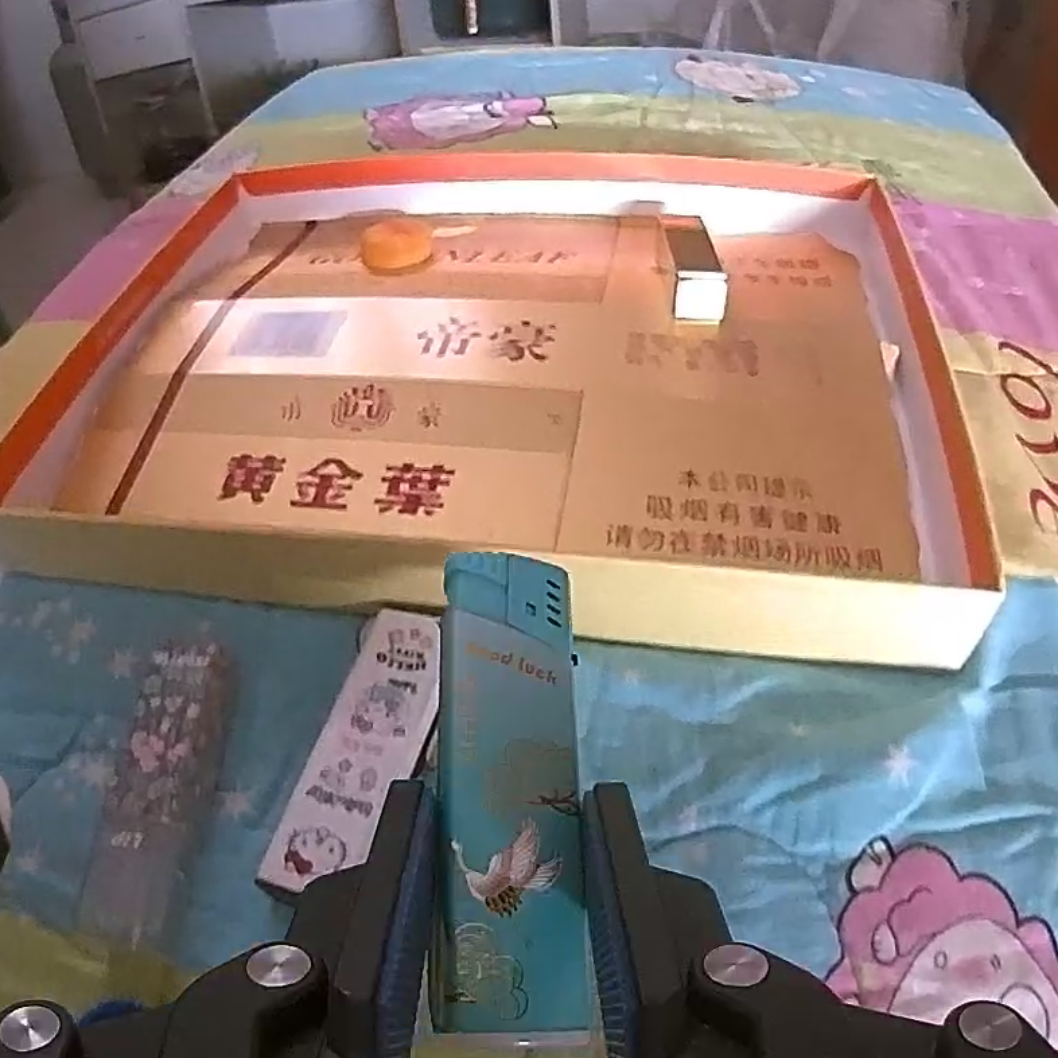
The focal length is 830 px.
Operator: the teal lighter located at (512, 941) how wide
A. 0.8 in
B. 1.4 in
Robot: A. 0.8 in
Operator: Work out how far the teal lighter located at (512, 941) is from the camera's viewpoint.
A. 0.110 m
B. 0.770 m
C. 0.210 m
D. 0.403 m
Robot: A. 0.110 m
